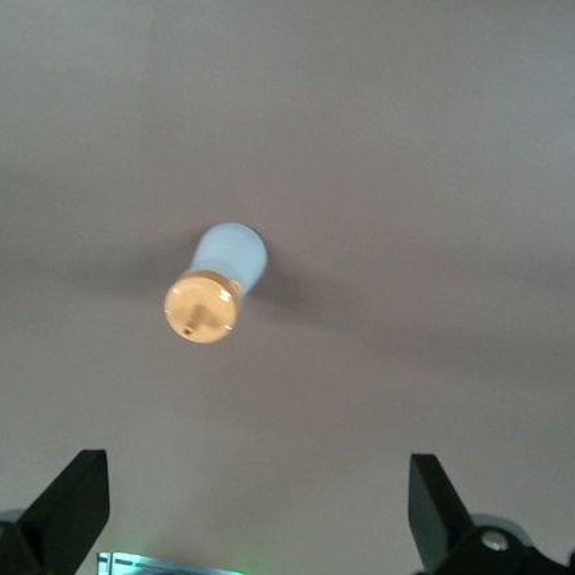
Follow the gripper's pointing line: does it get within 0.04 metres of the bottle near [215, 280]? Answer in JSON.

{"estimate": false}

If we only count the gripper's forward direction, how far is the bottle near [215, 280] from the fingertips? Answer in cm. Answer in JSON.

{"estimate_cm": 21.6}

